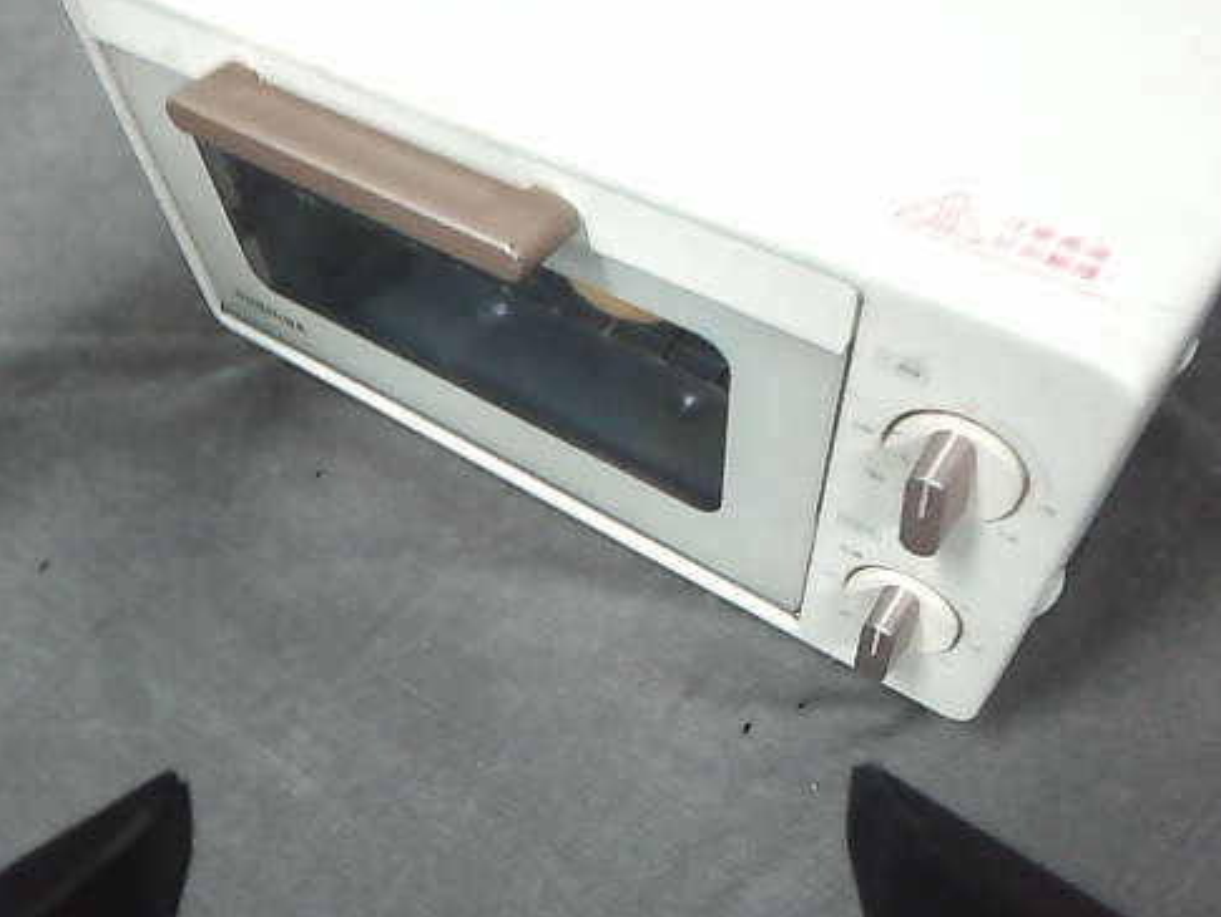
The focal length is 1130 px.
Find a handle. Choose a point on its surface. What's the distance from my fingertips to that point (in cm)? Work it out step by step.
Where the fingertips would meet: pixel (526, 806), depth ≈ 12.3 cm
Handle: pixel (483, 222), depth ≈ 29.9 cm
Ahead = object depth - fingertip depth = 29.9 - 12.3 = 17.6 cm
Right of the fingertips ≈ -1.0 cm
Down from the fingertips ≈ -11.2 cm
Straight-line distance = sqrt(ahead^2 + right^2 + down^2) = sqrt(17.6^2 + (-1.0)^2 + (-11.2)^2) = 20.9 cm
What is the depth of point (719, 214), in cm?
27.6
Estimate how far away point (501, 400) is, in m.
0.43
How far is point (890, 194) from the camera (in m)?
0.27
